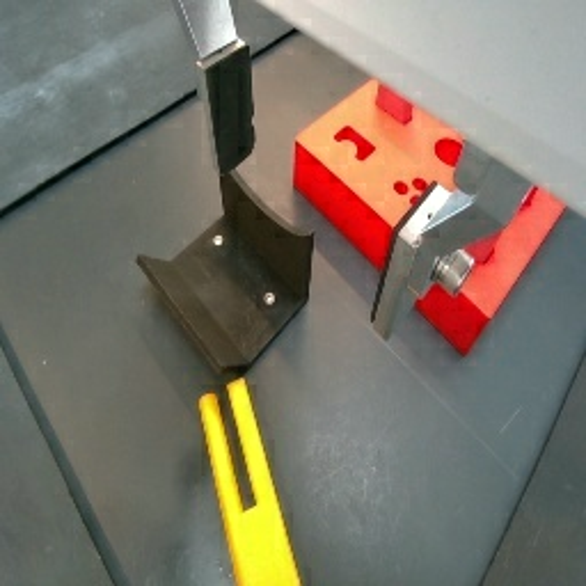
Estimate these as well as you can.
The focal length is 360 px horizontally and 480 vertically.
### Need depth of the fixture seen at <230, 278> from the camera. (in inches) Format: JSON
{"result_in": 14}

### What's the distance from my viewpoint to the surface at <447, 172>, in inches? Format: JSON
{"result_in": 14}

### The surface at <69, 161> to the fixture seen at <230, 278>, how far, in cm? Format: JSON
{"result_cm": 23}

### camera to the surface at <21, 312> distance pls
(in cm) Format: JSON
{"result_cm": 34}

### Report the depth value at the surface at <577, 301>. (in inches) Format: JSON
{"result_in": 14}

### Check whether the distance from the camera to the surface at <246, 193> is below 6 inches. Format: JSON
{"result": false}

